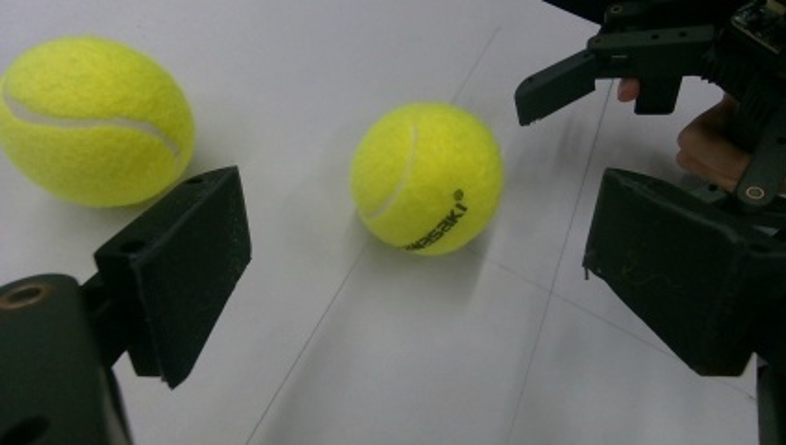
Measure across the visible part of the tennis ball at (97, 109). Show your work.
Physical size ≈ 6.4 cm
Opposite edges: (97, 38), (97, 206)
Size in the image = 206 − 38 = 168 px
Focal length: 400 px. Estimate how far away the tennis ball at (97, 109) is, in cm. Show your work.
Depth = focal length × physical size / size in the image = 400 × 6.4 / 168 = 15.2 cm
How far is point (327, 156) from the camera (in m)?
0.218
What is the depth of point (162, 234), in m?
0.068
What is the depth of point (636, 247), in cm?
8.1
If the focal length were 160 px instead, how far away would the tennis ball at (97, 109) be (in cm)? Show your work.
Depth = focal length × physical size / size in the image = 160 × 6.4 / 168 = 6.1 cm
